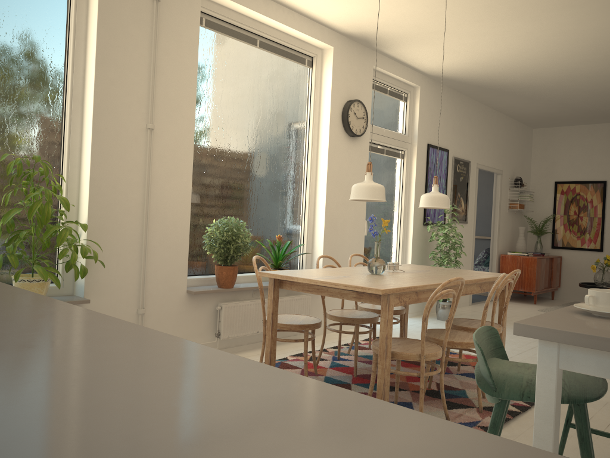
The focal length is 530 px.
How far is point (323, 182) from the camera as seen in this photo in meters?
5.06

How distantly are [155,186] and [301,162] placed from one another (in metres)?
1.72

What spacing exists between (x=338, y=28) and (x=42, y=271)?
343 centimetres

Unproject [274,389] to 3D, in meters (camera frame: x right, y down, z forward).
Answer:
(-0.02, 0.14, 0.44)

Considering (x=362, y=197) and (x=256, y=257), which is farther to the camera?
(x=256, y=257)

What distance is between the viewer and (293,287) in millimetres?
3192

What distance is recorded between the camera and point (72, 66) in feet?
10.9

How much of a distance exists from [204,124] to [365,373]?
2247 mm

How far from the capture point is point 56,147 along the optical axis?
10.9 ft

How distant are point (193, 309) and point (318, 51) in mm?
2748

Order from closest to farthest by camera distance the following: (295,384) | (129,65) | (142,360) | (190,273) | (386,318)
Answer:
1. (295,384)
2. (142,360)
3. (386,318)
4. (129,65)
5. (190,273)

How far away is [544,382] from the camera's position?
49.0 inches

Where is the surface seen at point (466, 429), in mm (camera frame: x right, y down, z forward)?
(113, 143, 369)

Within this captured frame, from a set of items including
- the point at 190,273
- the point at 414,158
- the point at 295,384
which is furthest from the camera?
the point at 414,158

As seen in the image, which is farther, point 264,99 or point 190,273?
point 264,99

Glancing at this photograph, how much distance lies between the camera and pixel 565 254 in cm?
881

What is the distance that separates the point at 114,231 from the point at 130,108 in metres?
0.81

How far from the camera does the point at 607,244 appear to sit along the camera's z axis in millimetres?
8404

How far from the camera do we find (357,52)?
5319 mm

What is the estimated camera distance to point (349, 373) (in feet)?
12.4

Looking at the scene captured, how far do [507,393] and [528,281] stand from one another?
7048mm

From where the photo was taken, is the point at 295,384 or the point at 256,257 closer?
the point at 295,384

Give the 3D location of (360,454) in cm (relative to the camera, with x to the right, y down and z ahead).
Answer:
(3, 14, 32)
